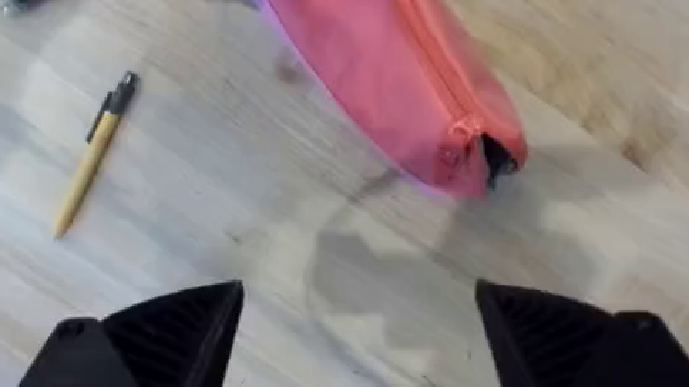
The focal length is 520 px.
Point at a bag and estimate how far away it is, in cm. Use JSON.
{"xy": [385, 49], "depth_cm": 30.2}
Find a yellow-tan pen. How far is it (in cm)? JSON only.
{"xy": [116, 101], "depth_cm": 38.9}
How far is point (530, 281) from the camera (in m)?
0.388
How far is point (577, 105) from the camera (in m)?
0.363
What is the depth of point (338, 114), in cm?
38.2
